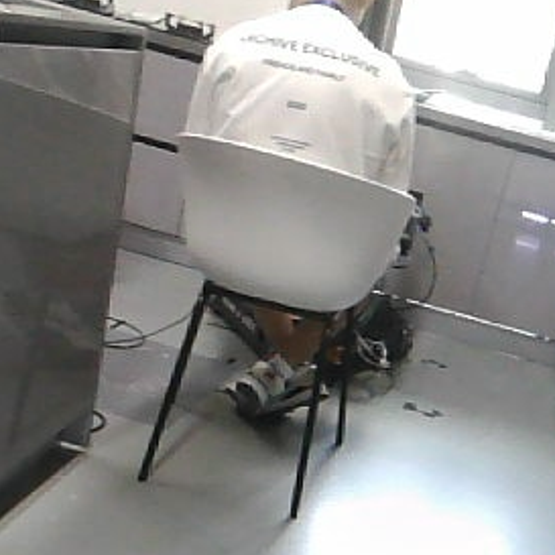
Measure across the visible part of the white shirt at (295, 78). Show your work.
Real size ≈ 43.8 cm
Endpoints: (208, 55), (414, 111)
Size in the image = √((414 - 208)² + (111 - 55)²) = 213 px
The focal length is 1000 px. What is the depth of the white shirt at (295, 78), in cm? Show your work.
Distance = focal length · real size / size in the image = 1000 · 43.8 / 213 = 205.6 cm
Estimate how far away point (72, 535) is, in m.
1.951
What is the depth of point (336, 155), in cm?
205.6
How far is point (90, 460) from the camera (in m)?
2.261
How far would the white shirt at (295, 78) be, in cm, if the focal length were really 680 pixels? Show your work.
Distance = focal length · real size / size in the image = 680 · 43.8 / 213 = 139.8 cm
